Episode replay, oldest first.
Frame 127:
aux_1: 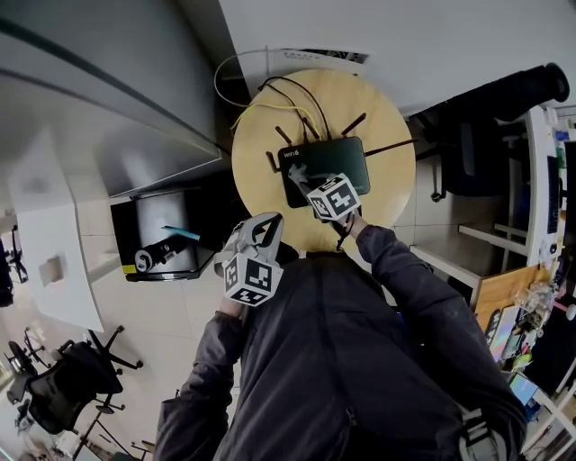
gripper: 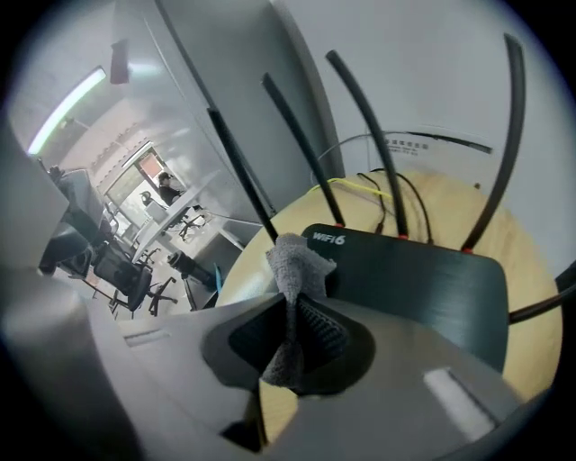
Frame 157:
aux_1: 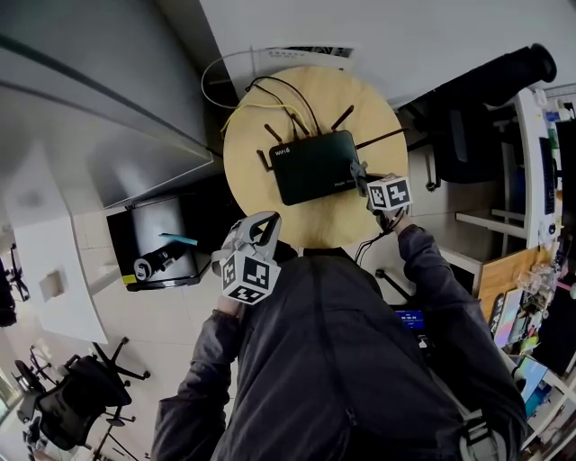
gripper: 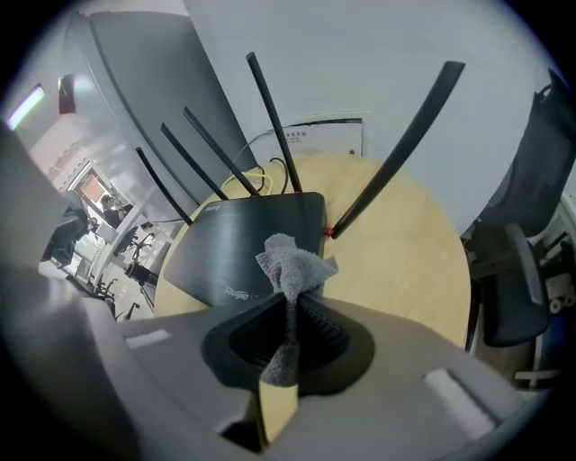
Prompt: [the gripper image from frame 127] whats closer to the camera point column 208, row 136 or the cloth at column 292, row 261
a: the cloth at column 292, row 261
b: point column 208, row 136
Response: a

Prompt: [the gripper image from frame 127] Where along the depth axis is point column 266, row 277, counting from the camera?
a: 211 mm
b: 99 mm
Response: a

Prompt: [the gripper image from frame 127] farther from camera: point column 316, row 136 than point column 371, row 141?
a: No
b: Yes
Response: b

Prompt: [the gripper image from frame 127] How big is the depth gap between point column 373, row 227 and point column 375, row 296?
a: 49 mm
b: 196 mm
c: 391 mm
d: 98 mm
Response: d

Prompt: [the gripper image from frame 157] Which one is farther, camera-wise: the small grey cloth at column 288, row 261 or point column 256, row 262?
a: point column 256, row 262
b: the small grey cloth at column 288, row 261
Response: a

